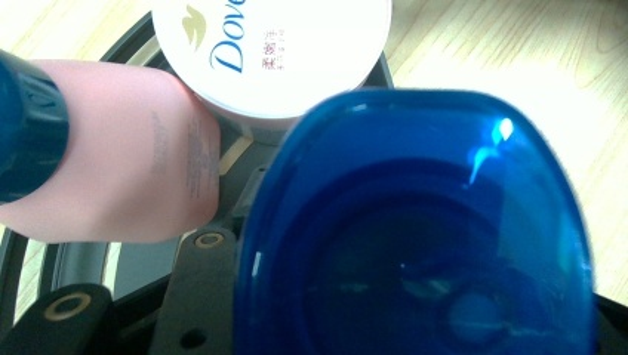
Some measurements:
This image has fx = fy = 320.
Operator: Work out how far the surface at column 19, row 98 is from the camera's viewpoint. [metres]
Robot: about 0.073 metres
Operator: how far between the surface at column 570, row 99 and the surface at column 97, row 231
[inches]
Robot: about 10.7 inches
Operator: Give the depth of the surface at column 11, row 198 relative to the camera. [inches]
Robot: about 3.1 inches
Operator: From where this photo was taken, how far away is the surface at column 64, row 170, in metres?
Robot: about 0.085 metres
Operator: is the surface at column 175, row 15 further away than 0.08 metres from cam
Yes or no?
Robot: yes
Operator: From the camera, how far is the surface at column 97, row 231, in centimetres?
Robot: about 10.6 centimetres
